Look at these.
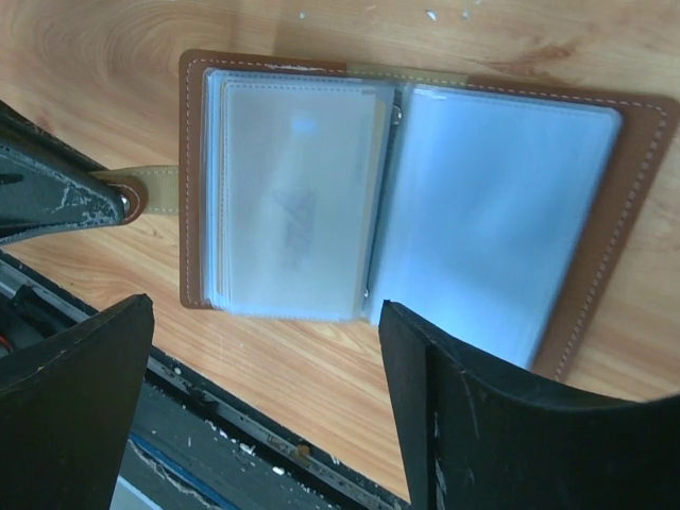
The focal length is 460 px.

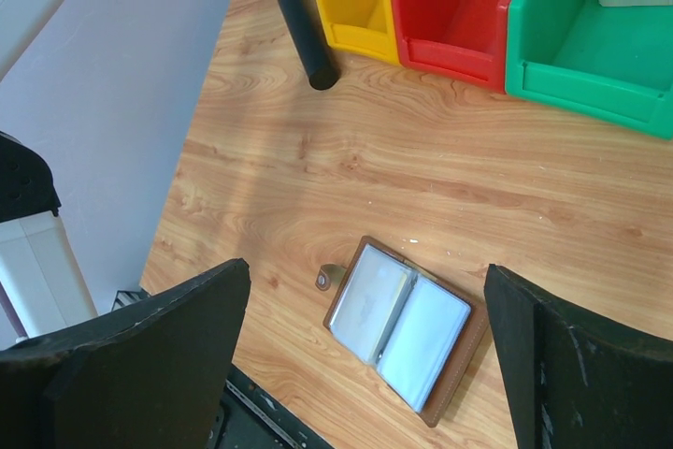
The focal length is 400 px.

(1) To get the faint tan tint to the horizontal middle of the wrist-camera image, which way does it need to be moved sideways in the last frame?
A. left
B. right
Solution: A. left
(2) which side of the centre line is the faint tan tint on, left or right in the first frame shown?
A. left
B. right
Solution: A. left
